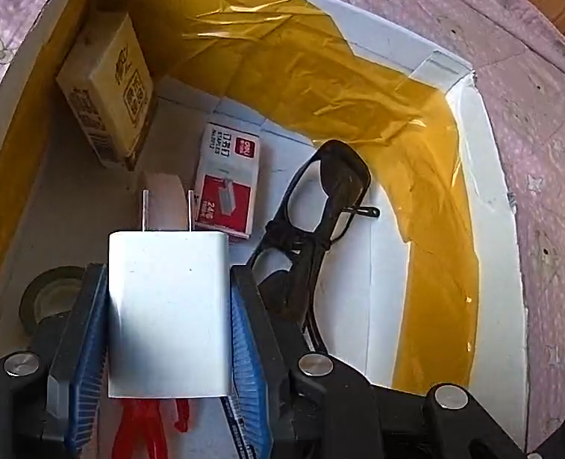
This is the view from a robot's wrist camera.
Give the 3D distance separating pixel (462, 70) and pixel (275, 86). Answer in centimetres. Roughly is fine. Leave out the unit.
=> 12
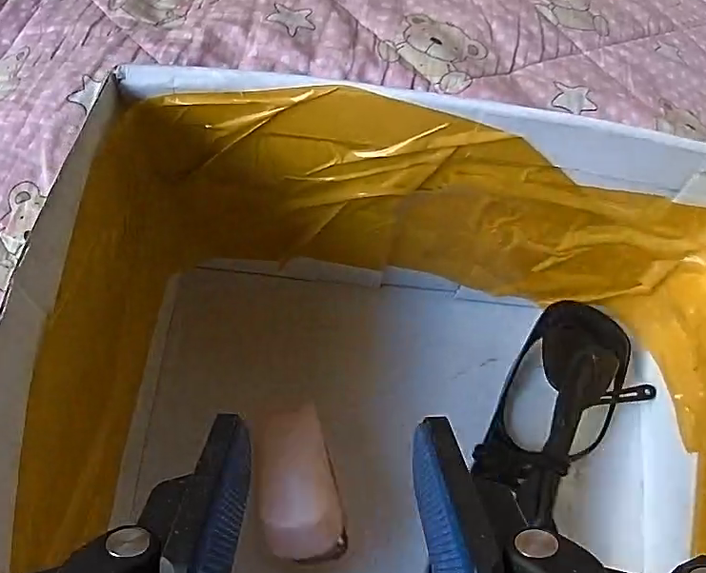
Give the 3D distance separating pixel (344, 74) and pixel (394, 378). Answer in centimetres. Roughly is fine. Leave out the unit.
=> 17
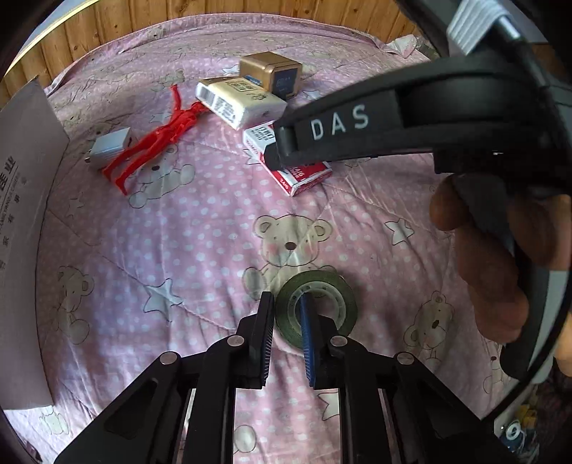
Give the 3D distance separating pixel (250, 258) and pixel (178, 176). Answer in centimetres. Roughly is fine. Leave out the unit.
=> 9
